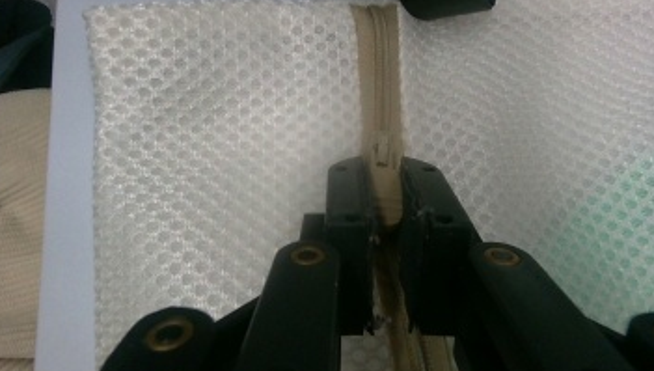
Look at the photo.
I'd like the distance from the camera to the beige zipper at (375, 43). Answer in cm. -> 12.1
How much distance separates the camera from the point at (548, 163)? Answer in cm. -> 12.0
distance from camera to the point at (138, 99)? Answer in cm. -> 11.8
